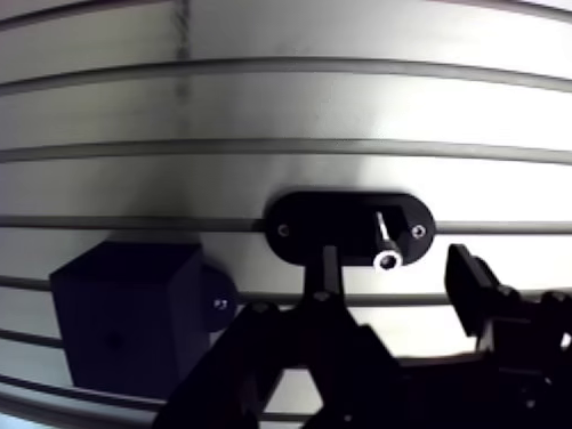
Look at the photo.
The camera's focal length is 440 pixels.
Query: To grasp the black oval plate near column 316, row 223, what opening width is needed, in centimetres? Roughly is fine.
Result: 5 cm
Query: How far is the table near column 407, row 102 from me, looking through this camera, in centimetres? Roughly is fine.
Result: 26 cm
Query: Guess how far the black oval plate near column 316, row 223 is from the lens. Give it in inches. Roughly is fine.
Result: 10 in
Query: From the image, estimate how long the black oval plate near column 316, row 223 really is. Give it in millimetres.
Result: 106 mm
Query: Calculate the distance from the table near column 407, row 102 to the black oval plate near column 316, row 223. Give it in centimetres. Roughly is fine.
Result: 9 cm
